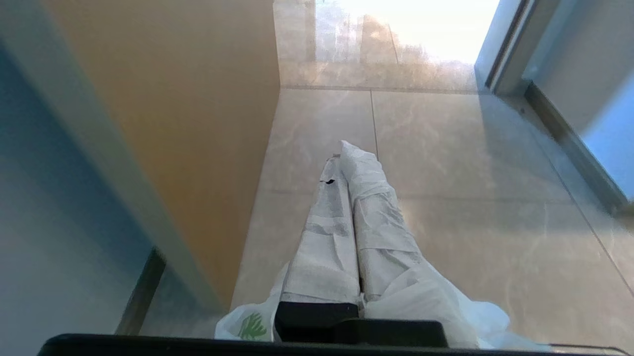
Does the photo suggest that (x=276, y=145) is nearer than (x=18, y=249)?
No

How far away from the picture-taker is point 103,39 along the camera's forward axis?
31.5 centimetres

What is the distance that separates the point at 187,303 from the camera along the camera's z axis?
79.3 centimetres

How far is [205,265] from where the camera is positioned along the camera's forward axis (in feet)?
2.010

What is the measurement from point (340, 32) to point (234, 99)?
1.324m

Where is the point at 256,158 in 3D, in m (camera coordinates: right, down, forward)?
(-0.191, -0.076, 1.018)

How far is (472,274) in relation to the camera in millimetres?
845

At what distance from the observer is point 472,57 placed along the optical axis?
164.8 cm

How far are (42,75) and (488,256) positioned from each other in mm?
982

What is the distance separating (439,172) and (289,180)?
0.512m

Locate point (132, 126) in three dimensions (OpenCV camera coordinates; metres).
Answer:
(-0.213, -0.064, 0.368)

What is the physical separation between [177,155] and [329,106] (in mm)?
956

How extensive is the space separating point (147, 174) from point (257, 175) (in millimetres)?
639

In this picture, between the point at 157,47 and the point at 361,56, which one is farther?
the point at 361,56

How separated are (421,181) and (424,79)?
665mm

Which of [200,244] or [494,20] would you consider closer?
[200,244]

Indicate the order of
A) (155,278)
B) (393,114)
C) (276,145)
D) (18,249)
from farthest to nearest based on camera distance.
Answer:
(393,114), (276,145), (155,278), (18,249)

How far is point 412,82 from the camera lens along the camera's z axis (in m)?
1.485

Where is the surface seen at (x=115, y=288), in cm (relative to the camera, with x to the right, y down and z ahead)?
(-43.3, 22.8, 68.2)

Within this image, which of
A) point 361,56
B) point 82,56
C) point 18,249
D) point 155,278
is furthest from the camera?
point 361,56

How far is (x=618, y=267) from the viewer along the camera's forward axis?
85.7 cm

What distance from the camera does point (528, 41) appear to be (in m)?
1.244

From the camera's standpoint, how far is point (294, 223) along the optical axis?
955 mm
